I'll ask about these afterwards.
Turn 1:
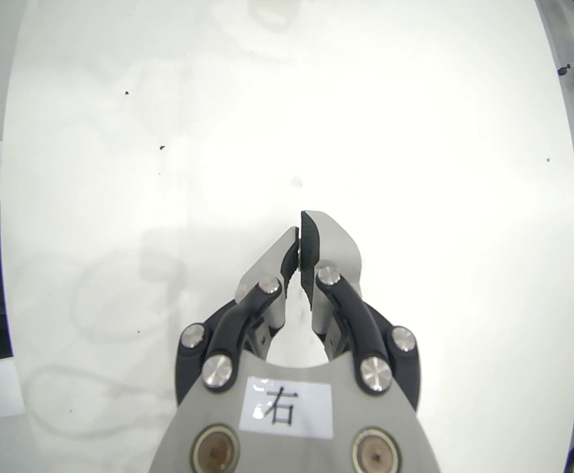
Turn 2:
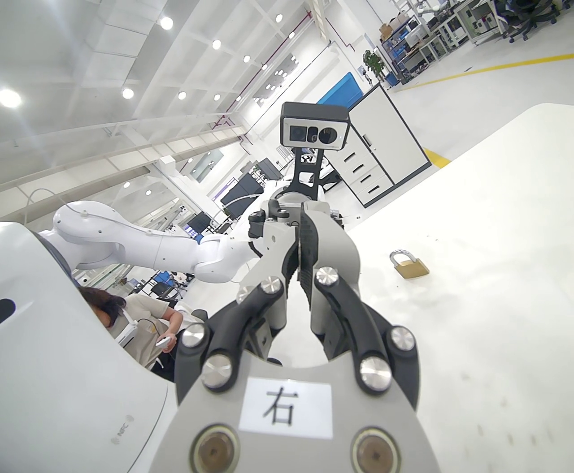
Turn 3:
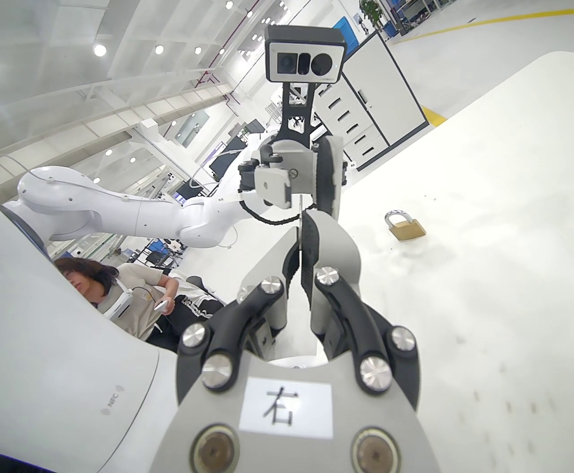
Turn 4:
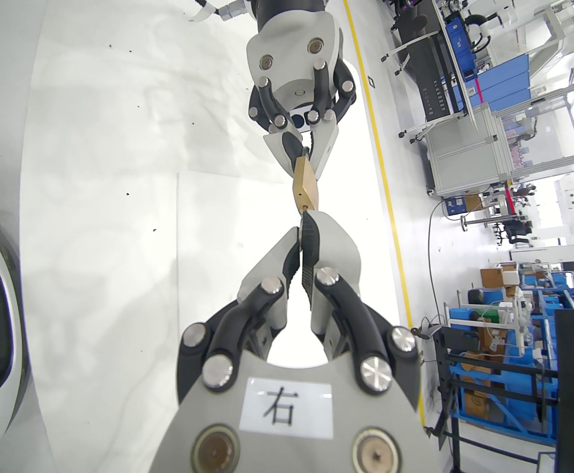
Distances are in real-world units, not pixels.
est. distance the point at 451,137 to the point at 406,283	1913 mm.
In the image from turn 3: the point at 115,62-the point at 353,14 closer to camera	The point at 115,62.
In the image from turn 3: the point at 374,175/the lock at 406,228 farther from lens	The point at 374,175.
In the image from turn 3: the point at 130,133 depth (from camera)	4590 mm.
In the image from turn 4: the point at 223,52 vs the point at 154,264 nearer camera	The point at 154,264.
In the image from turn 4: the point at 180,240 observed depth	243 mm.
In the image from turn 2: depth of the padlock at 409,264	357 mm.
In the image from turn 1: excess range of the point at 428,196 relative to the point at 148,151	35 mm.
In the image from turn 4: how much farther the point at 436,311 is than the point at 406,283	313 mm.
